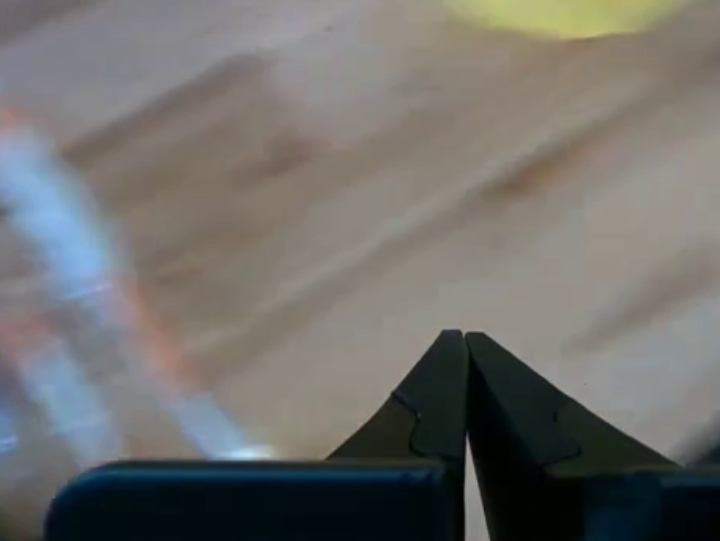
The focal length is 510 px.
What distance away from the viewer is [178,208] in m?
0.190

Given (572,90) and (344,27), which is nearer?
(344,27)

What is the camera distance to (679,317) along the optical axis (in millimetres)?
289

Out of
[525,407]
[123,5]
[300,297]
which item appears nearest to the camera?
[525,407]

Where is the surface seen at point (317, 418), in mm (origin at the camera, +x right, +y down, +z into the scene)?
(-19, 67, 235)

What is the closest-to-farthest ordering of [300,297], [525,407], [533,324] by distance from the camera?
[525,407] < [300,297] < [533,324]

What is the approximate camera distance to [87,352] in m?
0.196

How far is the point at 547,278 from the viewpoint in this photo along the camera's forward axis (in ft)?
0.820

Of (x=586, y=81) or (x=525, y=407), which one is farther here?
(x=586, y=81)

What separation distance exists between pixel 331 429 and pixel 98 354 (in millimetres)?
102

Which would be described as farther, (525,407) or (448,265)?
(448,265)

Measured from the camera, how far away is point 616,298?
26.8 centimetres

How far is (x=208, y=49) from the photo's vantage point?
0.177 metres

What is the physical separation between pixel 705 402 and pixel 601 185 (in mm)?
191

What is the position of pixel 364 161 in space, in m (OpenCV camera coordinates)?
(0.002, -0.043, 0.205)

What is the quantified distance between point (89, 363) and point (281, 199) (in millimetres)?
92

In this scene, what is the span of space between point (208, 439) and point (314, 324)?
0.066 meters

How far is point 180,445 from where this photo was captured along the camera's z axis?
0.220 m

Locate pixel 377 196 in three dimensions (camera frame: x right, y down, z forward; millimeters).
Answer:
(8, -30, 211)

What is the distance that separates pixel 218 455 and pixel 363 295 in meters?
0.092

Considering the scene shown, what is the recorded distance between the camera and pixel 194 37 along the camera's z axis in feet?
0.574

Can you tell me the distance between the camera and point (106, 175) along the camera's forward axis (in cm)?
18.0

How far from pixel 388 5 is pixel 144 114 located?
95 millimetres
